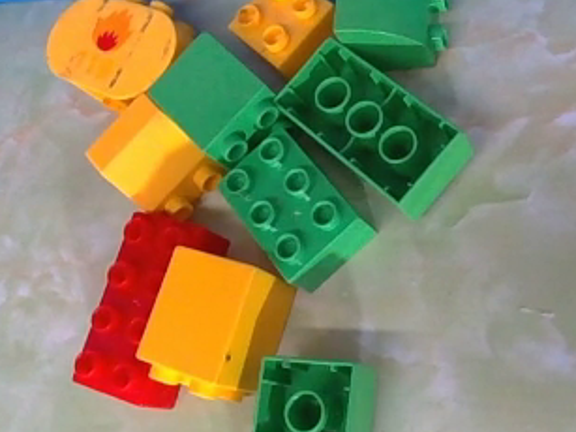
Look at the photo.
The camera is separated from the point at 318,308 by 25.5 cm.
Between the point at 550,231 and the point at 51,194, the one more in the foreground is the point at 550,231.
Measured from the camera, the point at 378,72 is 24.5 cm away.
As for the point at 209,0 and the point at 481,17, the farther away is the point at 209,0.
From the viewpoint of this photo, the point at 505,59 is 25.1 cm away.
The segment joining the point at 51,194 and the point at 481,17 has a length of 19.1 cm.
Going straight from the point at 209,0 to the point at 550,231 covers 17.6 cm.
